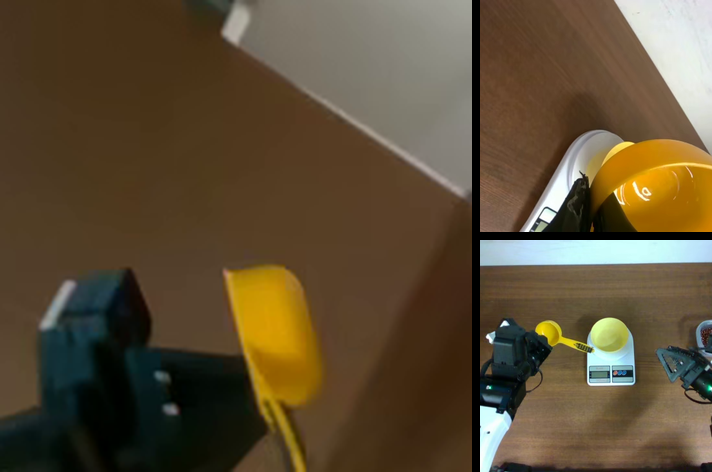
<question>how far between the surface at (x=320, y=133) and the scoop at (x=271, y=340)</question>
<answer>77.8 cm.</answer>
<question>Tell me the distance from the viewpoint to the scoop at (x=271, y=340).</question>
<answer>35.5 cm.</answer>
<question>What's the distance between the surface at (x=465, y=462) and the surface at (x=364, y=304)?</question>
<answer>39.9 cm.</answer>
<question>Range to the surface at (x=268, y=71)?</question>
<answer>111.5 cm.</answer>
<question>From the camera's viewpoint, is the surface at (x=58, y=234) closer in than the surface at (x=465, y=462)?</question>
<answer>No.</answer>
